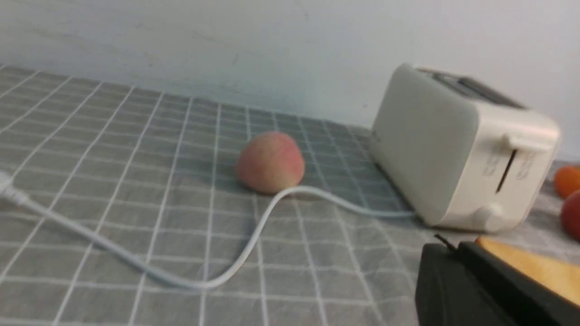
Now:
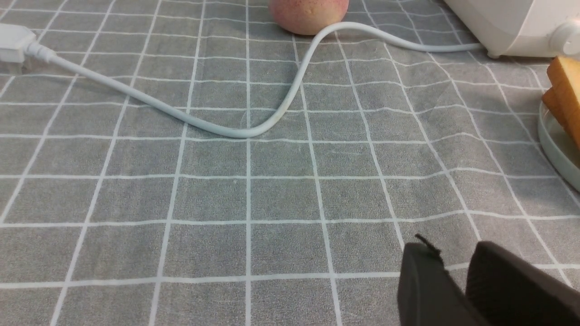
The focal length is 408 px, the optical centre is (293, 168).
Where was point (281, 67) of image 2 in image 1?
[241, 221]
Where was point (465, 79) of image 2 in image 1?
[404, 245]
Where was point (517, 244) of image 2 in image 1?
out of view
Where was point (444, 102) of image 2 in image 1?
[386, 265]
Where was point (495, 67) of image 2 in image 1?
[430, 235]
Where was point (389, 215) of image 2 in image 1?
out of view
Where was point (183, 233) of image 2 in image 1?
out of view
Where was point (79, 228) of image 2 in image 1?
out of view
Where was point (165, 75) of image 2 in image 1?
[131, 222]
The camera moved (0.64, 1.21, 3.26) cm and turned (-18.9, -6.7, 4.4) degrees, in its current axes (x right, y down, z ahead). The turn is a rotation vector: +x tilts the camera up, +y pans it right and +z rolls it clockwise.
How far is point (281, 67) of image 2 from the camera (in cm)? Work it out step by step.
Same point in image 1: (241, 221)
Lens distortion: small
Corrected for the turn = (241, 221) rotated by (18.9, 6.7, -4.4) degrees = (288, 87)
Shift in y = 87 − 67 = 20 px
Pixels from centre = 87 − 168 = -81 px
Depth = (focal length × move down − pixels from centre × move ahead) / shift = (408 × 1.21 − (-81) × 3.26) / 20 = (493.68 − (-264.06)) / 20 = 757.74 / 20 = 37.9 cm
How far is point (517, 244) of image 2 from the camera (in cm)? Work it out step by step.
Same point in image 1: out of view, so can't triangulate
Depth ≈ 26.4 cm
